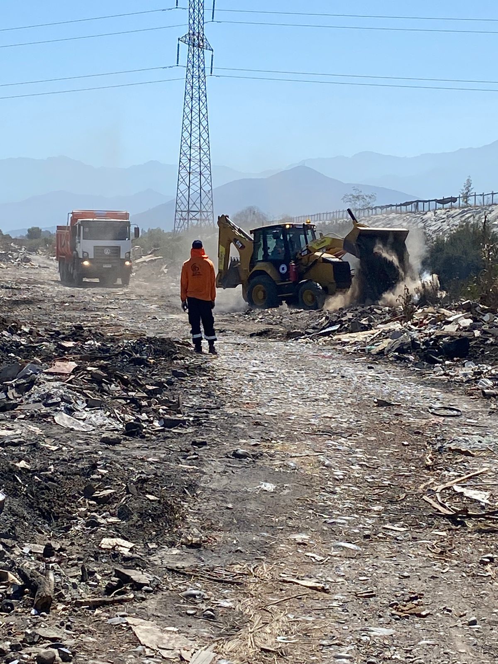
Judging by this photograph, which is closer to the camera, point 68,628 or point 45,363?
point 68,628

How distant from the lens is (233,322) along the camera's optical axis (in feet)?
60.3

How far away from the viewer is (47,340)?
12.7 metres

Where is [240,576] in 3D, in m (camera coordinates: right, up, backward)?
(-0.04, -1.34, -4.46)

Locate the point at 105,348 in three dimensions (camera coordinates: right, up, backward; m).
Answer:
(-2.08, -0.24, -11.84)

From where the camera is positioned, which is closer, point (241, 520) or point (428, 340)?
point (241, 520)

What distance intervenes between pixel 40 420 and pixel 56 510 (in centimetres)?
242

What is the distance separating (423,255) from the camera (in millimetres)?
20953

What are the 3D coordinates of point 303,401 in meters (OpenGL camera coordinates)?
(0.62, -0.79, -9.20)

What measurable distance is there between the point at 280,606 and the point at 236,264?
16.8m

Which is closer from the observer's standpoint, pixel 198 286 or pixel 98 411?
pixel 98 411

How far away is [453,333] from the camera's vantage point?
12602 mm

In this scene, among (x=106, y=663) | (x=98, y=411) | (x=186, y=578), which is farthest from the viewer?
(x=98, y=411)

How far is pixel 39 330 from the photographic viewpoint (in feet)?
47.8

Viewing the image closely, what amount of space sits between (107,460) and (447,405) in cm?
436

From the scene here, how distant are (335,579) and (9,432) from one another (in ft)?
11.8

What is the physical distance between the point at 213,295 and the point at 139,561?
834cm

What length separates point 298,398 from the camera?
30.7 ft

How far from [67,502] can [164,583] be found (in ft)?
4.32

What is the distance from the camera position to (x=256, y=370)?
37.2 feet

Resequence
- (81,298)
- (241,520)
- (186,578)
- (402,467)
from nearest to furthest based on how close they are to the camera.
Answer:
1. (186,578)
2. (241,520)
3. (402,467)
4. (81,298)

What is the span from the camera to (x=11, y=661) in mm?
3402

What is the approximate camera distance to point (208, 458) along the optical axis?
6.77 meters
